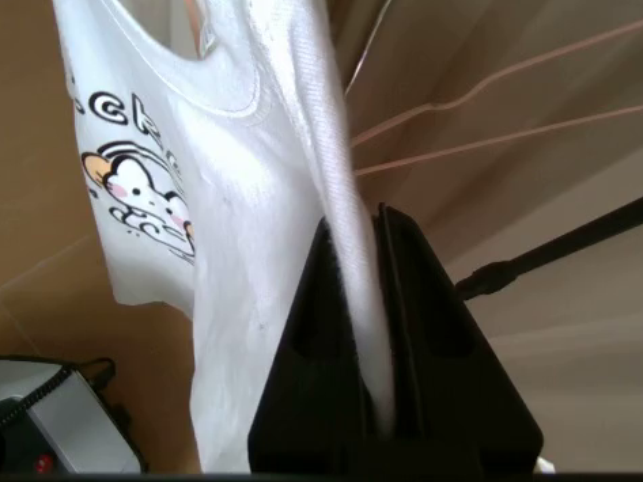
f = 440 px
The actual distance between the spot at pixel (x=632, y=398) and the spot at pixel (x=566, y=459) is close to 40.4 centimetres.
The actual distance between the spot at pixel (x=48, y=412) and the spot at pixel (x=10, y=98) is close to 93.0 centimetres.
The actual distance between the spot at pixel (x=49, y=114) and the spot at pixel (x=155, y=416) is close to 90.2 centimetres.
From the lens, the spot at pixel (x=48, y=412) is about 82.3 centimetres away.
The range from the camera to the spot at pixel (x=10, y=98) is 125.9 centimetres.
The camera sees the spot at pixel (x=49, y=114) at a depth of 127.2 centimetres.
